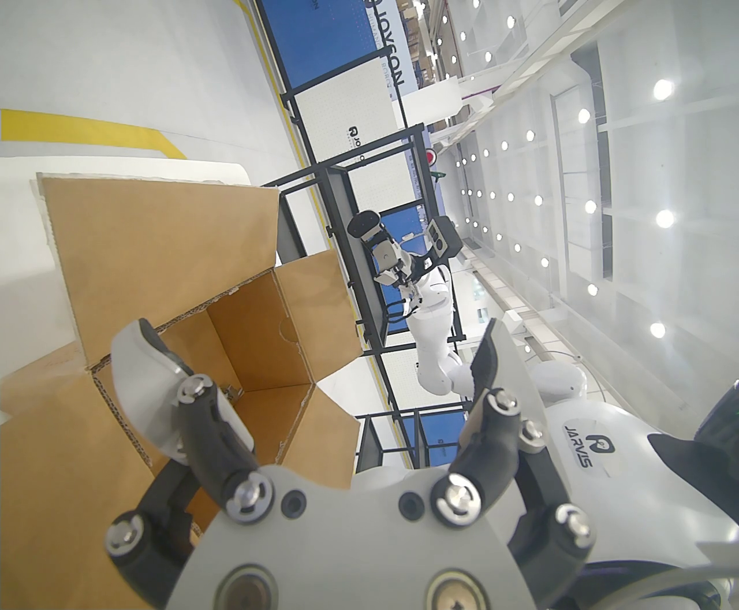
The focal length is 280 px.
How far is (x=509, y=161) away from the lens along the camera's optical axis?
5214 millimetres

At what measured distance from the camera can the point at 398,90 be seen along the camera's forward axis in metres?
2.46

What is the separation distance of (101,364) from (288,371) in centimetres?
34.3

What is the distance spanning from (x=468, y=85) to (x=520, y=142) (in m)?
1.56

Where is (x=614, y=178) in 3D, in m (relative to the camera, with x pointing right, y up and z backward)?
(3.630, 1.825, -3.584)

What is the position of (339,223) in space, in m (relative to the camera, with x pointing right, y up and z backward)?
(-0.047, 0.302, -0.968)

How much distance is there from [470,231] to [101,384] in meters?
7.14

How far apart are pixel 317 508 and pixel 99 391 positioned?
0.20 meters

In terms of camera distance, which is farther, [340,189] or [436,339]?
[340,189]

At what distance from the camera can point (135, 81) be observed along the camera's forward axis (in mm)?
1130

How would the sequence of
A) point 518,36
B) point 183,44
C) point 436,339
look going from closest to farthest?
point 436,339 → point 183,44 → point 518,36

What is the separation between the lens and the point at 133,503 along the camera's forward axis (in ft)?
0.58

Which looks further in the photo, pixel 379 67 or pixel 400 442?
pixel 400 442

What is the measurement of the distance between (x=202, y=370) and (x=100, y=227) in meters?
0.34

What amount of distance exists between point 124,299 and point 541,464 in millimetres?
252

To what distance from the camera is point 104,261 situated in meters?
0.17

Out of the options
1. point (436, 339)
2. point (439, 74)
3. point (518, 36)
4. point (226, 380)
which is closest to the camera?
point (226, 380)

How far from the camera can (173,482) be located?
0.08 metres

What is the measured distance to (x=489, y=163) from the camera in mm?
5688

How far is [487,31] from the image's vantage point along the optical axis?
13.156 feet

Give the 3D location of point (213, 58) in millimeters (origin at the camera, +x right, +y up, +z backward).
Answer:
(-935, 1678, -1733)

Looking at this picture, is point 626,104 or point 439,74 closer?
point 626,104

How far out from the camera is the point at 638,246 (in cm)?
356.1
